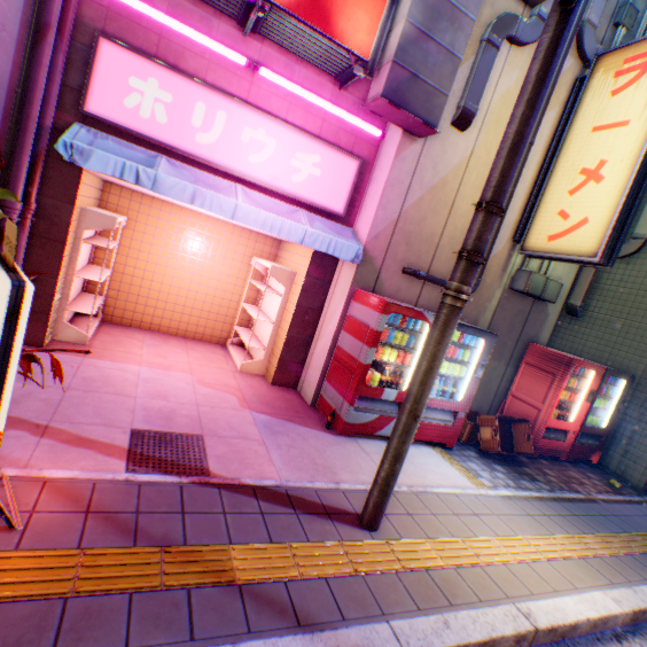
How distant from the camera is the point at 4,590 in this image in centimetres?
201

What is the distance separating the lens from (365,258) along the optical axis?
582cm

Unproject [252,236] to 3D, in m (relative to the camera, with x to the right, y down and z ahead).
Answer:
(-1.47, -1.80, 7.47)

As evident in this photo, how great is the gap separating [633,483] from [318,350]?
7.09 metres

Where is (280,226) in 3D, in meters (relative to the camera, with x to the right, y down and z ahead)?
(-0.61, -1.35, 5.03)

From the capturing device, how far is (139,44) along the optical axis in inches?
171

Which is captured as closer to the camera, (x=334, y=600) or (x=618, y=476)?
(x=334, y=600)

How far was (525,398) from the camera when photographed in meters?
7.62

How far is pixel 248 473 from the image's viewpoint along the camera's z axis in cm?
382

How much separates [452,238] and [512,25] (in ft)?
10.5

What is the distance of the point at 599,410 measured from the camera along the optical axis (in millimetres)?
8316

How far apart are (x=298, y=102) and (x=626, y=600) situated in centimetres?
709

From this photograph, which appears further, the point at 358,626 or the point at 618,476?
the point at 618,476

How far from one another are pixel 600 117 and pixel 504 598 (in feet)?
22.2

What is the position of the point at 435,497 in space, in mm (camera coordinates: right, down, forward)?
(1361, 2130, 4648)

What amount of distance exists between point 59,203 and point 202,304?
324 cm

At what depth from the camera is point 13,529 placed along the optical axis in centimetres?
236

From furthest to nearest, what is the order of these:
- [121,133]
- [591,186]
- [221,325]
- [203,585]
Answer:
[221,325], [591,186], [121,133], [203,585]

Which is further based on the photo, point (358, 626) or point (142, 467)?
point (142, 467)

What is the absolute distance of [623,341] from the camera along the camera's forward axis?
846 centimetres

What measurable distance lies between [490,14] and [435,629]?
7.64 metres

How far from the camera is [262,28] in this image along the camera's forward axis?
466 cm

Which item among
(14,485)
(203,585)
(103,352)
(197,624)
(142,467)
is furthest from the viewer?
(103,352)
